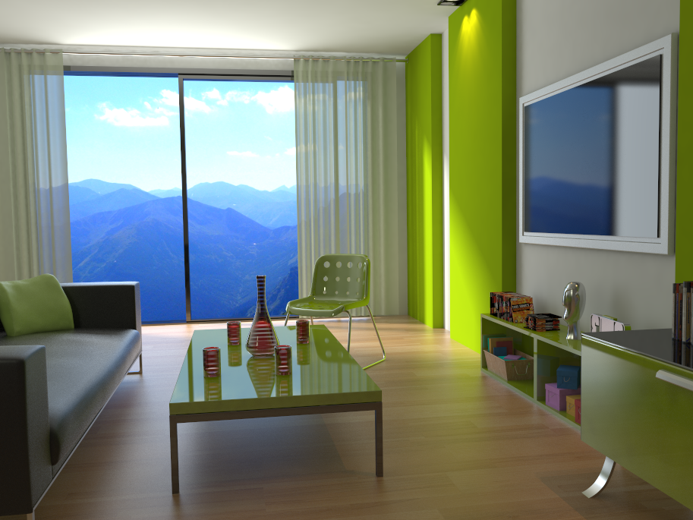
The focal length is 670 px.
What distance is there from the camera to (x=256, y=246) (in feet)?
42.2

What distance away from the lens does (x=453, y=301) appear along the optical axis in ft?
18.2

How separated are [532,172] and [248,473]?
2555 millimetres

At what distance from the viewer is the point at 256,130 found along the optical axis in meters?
12.7

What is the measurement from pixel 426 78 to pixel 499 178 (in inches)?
76.9

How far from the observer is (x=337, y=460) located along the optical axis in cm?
284

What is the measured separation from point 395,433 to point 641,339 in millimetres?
1273

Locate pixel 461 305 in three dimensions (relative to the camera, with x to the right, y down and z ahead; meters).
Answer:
(0.91, 0.36, 5.35)

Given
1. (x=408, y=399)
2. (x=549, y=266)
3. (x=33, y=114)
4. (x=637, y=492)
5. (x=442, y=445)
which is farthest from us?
(x=33, y=114)

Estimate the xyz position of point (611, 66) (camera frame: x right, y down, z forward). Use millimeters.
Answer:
(1294, -946, 3288)

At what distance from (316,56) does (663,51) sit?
4297 mm

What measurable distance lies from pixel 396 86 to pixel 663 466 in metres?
5.40

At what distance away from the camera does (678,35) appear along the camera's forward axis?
2839 millimetres

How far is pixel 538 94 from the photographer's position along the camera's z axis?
407cm

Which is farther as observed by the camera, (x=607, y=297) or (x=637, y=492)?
(x=607, y=297)

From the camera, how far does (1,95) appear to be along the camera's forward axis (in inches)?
241

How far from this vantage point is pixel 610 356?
2297 millimetres

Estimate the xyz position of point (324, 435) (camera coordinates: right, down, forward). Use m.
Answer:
(-0.10, 0.83, 3.17)

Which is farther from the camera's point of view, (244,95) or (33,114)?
(244,95)

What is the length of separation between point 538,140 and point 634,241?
45.2 inches

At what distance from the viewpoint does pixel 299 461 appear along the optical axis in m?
2.83

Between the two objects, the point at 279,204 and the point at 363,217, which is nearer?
the point at 363,217

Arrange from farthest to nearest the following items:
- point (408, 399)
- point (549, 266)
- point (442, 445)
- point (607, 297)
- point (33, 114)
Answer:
point (33, 114)
point (549, 266)
point (408, 399)
point (607, 297)
point (442, 445)
